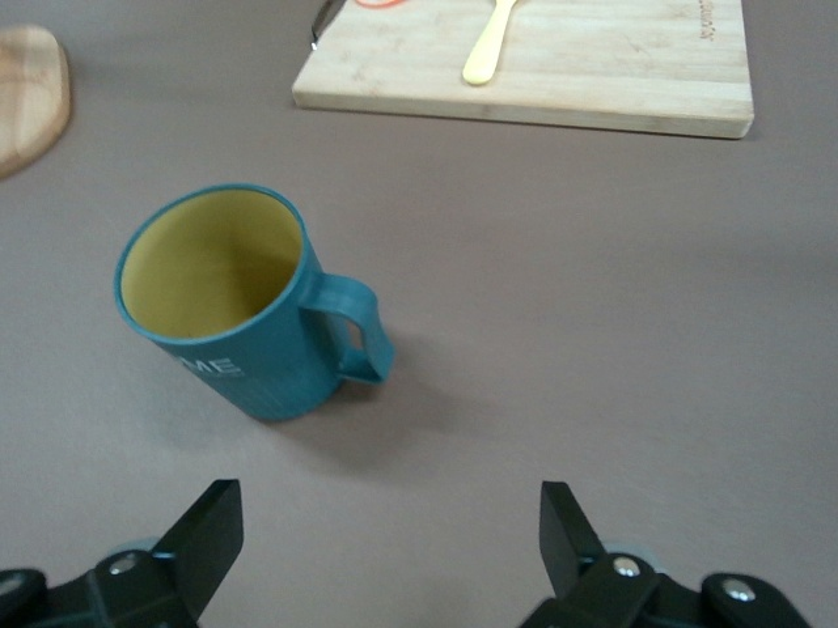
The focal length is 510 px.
[request] With the least rotation, the arm should get the cup off the edge of the image. Should the camera yaw right or left?
[reply] Right.
[request] Imagine wiping the image blank with a sideways stroke beginning at the right border. Does the cup vanish ahead of the centre point?
[reply] No.
